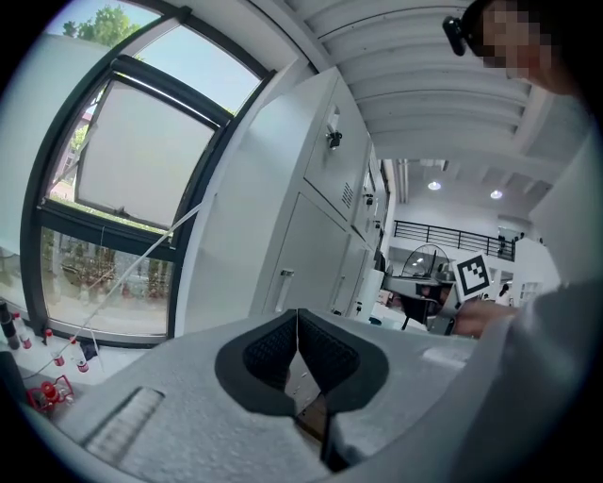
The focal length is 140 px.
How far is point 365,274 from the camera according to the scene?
0.760 metres

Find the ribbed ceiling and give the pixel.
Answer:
(424, 58)

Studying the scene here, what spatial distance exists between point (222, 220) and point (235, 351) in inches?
15.62

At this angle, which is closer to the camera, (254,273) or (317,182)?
(254,273)

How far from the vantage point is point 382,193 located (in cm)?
86.5

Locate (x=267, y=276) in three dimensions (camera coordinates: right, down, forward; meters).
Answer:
(-0.058, 0.063, 0.236)

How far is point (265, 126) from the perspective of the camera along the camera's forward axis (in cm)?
39.7

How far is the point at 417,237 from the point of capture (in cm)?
539.5

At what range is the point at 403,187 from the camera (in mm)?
5412

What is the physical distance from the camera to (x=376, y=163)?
63.1 cm

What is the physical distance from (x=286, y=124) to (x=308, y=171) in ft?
0.577

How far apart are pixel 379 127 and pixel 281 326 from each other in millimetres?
2188

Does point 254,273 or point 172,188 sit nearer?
point 254,273

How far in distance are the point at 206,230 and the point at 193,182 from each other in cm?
42.0

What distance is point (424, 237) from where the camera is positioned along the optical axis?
5.183 meters

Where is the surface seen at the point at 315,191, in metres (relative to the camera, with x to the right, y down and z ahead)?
(0.031, -0.106, 0.297)

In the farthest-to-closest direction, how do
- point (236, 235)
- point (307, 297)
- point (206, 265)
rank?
point (206, 265), point (307, 297), point (236, 235)

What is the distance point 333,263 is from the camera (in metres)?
0.418
